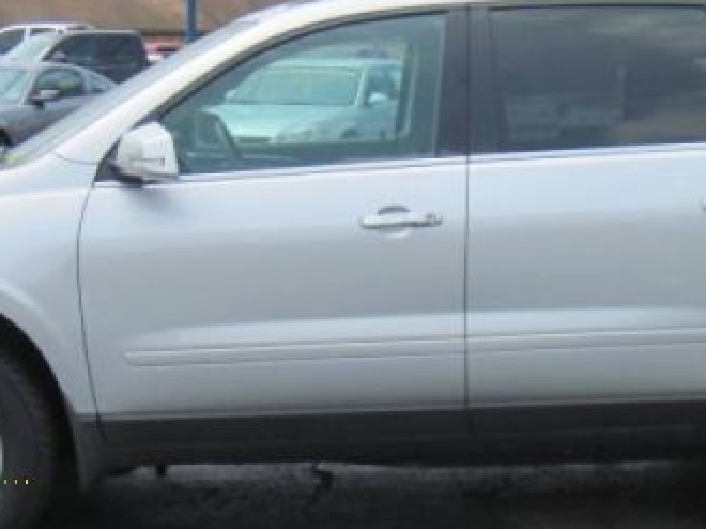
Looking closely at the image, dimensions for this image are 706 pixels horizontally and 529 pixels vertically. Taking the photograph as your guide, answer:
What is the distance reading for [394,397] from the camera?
16.9 ft

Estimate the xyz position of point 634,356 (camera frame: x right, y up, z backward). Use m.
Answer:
(0.90, -0.29, -5.15)

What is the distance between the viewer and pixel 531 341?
16.8 feet

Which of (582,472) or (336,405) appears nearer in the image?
(336,405)

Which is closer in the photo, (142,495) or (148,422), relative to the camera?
(148,422)

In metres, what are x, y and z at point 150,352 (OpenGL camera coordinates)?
(-0.63, -0.28, -5.12)

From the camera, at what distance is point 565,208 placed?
5121mm

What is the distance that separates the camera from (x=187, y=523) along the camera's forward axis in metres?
5.86

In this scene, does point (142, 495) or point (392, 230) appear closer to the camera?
point (392, 230)

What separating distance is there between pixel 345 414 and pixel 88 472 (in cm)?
84

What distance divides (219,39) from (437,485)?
6.56 ft

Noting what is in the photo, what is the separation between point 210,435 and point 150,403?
21cm

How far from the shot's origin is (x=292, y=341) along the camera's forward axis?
510cm

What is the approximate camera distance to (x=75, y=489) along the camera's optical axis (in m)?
5.58

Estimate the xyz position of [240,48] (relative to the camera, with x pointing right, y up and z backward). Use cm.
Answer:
(-36, 69, -531)

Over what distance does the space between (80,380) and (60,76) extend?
1446 centimetres

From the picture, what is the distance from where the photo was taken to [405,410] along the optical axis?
518 cm

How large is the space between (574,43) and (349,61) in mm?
736

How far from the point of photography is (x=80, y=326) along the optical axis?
5.10m

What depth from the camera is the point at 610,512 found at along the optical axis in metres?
5.91

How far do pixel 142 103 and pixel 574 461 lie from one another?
182 cm
